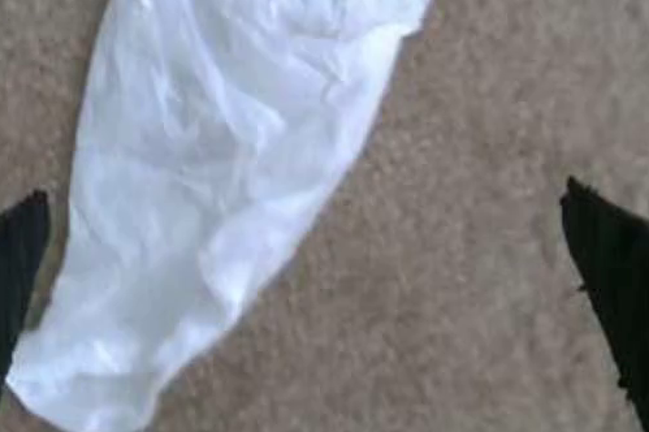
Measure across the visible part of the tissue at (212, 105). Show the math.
Actual size ≈ 7.3 cm
Opposite edges: (90, 64), (359, 155)
Apparent size = √((359 − 90)² + (155 − 64)²) = 284 px
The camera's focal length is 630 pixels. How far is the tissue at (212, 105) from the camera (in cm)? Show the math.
Distance = focal length × actual size ÷ apparent size = 630 × 7.3 ÷ 284 = 16.2 cm
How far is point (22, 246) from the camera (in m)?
0.113
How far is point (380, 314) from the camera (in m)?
0.173
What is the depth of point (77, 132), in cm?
17.2
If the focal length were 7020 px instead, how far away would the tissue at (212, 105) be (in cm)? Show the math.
Distance = focal length × actual size ÷ apparent size = 7020 × 7.3 ÷ 284 = 180.4 cm
